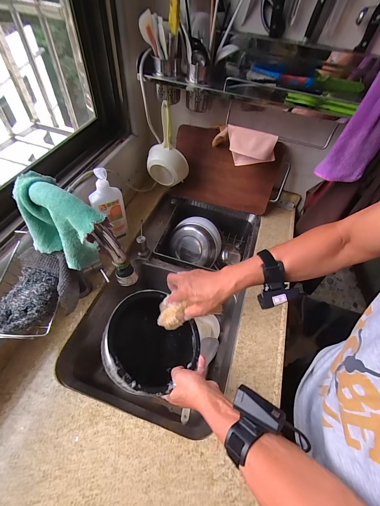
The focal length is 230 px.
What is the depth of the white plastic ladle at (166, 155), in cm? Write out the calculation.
Opposite edges: (162, 103), (186, 177)
Real span: about 24.8 cm
Span in pixels = sqrt((186 - 162)^2 + (177 - 103)^2) = 78 px
Depth = focal length * real span / span in pixels = 230 * 24.8 / 78 = 73.1 cm
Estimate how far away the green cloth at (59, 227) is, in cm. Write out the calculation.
Opposite edges: (12, 192), (99, 253)
Real span: about 15.6 cm
Span in pixels = sqrt((99 - 12)^2 + (253 - 192)^2) = 106 px
Depth = focal length * real span / span in pixels = 230 * 15.6 / 106 = 33.8 cm
